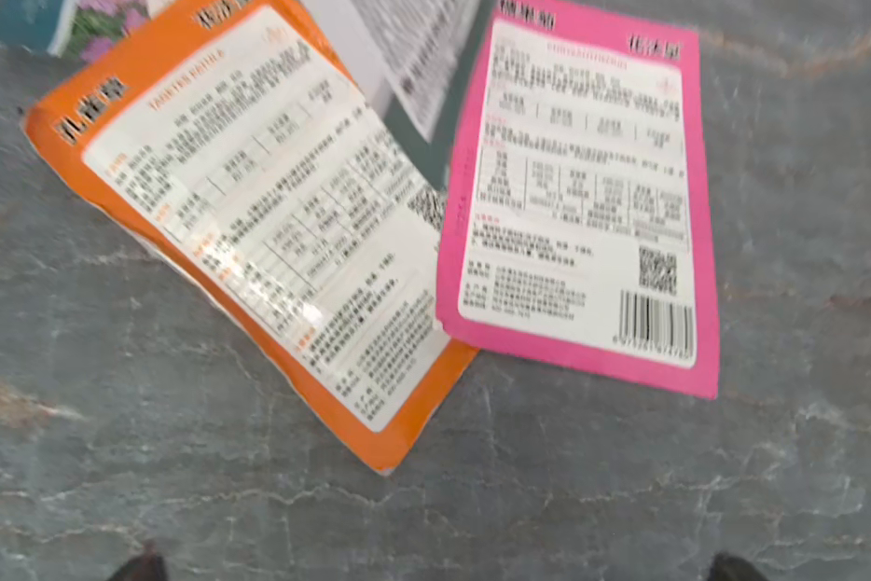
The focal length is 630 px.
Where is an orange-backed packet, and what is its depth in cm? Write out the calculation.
Location: (216, 131)
Endpoints: (125, 39), (469, 361)
Apparent size = sqrt((469 - 125)**2 + (361 - 39)**2) = 471 px
True size ~ 17.3 cm
Depth = focal length * true size / apparent size = 630 * 17.3 / 471 = 23.1 cm
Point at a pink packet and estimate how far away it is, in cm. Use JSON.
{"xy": [577, 275], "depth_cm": 24.6}
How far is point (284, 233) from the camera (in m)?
0.23
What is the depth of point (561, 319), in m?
0.24
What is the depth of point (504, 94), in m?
0.28
